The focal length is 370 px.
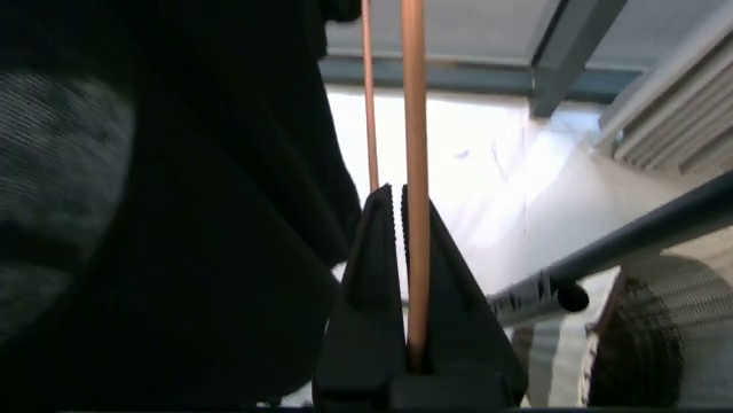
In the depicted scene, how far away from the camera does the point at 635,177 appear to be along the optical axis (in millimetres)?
1232

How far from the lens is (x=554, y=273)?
0.335 meters

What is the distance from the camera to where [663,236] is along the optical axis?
0.652 feet

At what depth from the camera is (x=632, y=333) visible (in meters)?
0.953

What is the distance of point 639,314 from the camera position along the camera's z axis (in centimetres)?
94.4

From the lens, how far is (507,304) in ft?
1.461

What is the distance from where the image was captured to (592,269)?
27.5cm

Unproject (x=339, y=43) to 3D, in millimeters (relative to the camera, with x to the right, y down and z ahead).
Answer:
(-86, -525, 1176)

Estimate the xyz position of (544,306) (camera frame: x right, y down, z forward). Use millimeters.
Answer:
(170, 94, 352)

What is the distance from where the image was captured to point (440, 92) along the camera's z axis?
1.361 m

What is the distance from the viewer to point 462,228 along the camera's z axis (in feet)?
3.920
